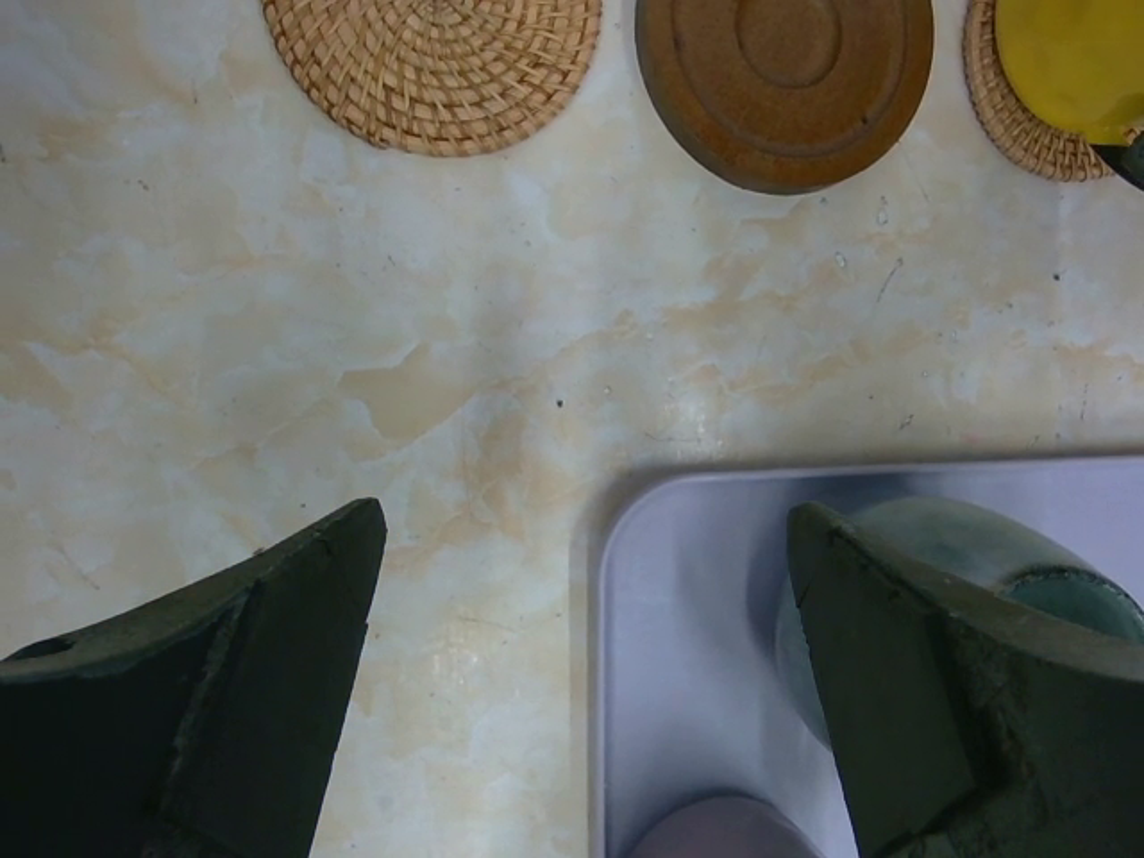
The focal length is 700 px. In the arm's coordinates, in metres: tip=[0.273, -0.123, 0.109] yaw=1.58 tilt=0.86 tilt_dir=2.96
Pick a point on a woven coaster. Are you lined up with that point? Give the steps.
Woven coaster: at (433, 65)
Where the gripper would land if lowered straight down: (531, 478)
Offset right in the picture: about -0.032 m
Offset up in the picture: about 0.132 m
Picture right, in the arm's axes = (cos(yaw), sin(yaw)) = (cos(1.58), sin(1.58)) = (-0.009, 1.000)
Picture up, in the arm's axes = (-sin(yaw), cos(yaw)) = (-1.000, -0.009)
Move = offset right * picture right + offset up * picture up = -0.032 * (-0.009, 1.000) + 0.132 * (-1.000, -0.009) = (-0.132, -0.033) m
Goal = tip + move = (0.273, -0.123) + (-0.132, -0.033) = (0.141, -0.156) m
Distance to move = sqrt((-0.132)^2 + (-0.033)^2) = 0.136 m
Lined up (within 0.02 m)? 0.136 >= 0.02, so no
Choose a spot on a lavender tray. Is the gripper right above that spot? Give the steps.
Lavender tray: at (715, 574)
Where the gripper would land if lowered straight down: (531, 478)
Offset right in the picture: about 0.068 m
Offset up in the picture: about -0.038 m
Picture right, in the arm's axes = (cos(yaw), sin(yaw)) = (cos(1.58), sin(1.58)) = (-0.009, 1.000)
Picture up, in the arm's axes = (-sin(yaw), cos(yaw)) = (-1.000, -0.009)
Move = offset right * picture right + offset up * picture up = 0.068 * (-0.009, 1.000) + (-0.038) * (-1.000, -0.009) = (0.037, 0.068) m
Goal = tip + move = (0.273, -0.123) + (0.037, 0.068) = (0.310, -0.055) m
Distance to move = sqrt(0.037^2 + 0.068^2) = 0.077 m
Lined up (within 0.02 m)? 0.077 >= 0.02, so no
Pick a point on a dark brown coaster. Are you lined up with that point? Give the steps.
Dark brown coaster: at (785, 79)
Where the gripper would land if lowered straight down: (531, 478)
Offset right in the picture: about 0.088 m
Offset up in the picture: about 0.138 m
Picture right, in the arm's axes = (cos(yaw), sin(yaw)) = (cos(1.58), sin(1.58)) = (-0.009, 1.000)
Picture up, in the arm's axes = (-sin(yaw), cos(yaw)) = (-1.000, -0.009)
Move = offset right * picture right + offset up * picture up = 0.088 * (-0.009, 1.000) + 0.138 * (-1.000, -0.009) = (-0.139, 0.087) m
Goal = tip + move = (0.273, -0.123) + (-0.139, 0.087) = (0.134, -0.036) m
Distance to move = sqrt((-0.139)^2 + 0.087^2) = 0.164 m
Lined up (within 0.02 m)? 0.164 >= 0.02, so no
